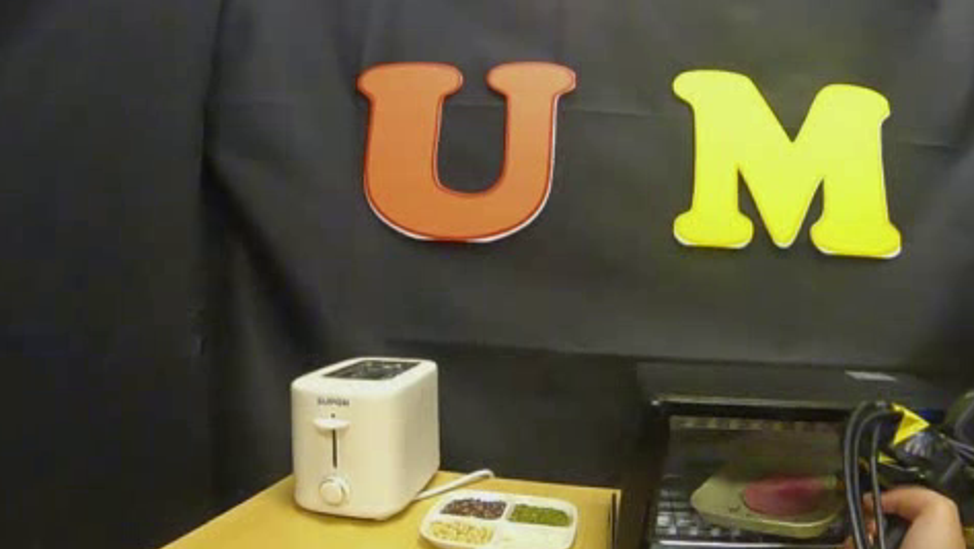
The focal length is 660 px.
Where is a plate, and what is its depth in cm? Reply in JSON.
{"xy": [767, 500], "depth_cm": 53.3}
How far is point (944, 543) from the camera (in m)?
0.285
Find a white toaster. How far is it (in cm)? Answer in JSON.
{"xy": [364, 434], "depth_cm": 61.2}
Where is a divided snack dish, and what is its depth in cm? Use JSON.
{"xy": [504, 523], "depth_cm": 59.8}
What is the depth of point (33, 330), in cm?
68.4
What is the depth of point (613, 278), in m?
0.858
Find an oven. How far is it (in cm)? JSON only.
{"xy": [740, 391], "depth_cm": 48.4}
